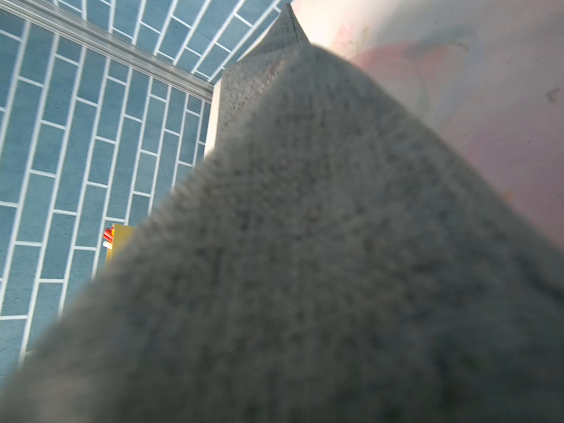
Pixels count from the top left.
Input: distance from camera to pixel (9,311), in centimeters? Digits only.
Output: 47.0
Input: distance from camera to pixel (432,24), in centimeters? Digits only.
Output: 19.9
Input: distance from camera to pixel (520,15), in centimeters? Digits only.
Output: 15.2
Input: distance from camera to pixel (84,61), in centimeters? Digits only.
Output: 53.9
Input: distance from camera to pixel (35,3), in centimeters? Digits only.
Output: 48.5
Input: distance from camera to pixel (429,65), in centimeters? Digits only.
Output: 19.4
